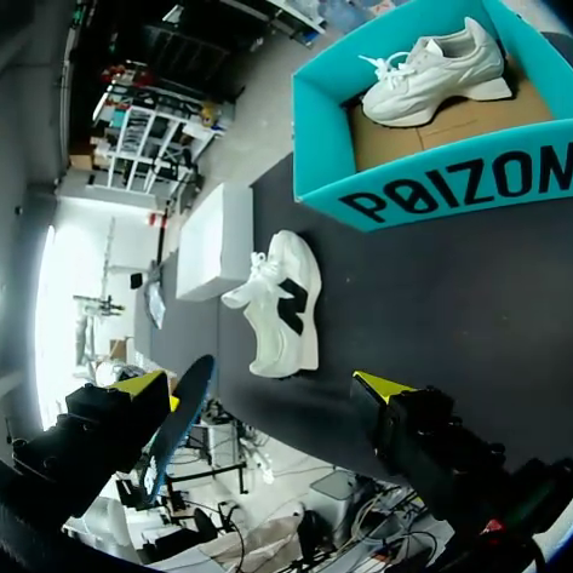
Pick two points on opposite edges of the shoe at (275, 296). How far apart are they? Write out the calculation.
Actual size ≈ 24.0 cm
Edges: (258, 253), (304, 368)
Size in the image = sqrt((304 - 258)^2 + (368 - 253)^2) = 124 px
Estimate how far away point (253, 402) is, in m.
0.625
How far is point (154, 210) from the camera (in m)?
4.660
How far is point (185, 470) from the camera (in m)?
2.044
